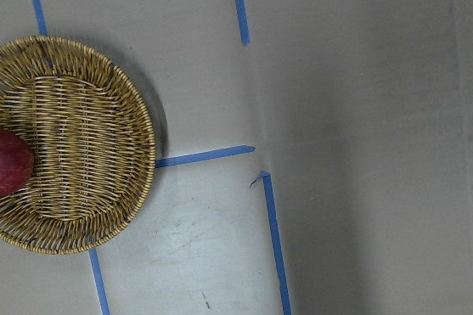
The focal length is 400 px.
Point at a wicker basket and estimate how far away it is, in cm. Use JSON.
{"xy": [48, 89], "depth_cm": 46.9}
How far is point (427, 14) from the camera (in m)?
0.443
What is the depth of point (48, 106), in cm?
47.2
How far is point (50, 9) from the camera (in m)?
0.464
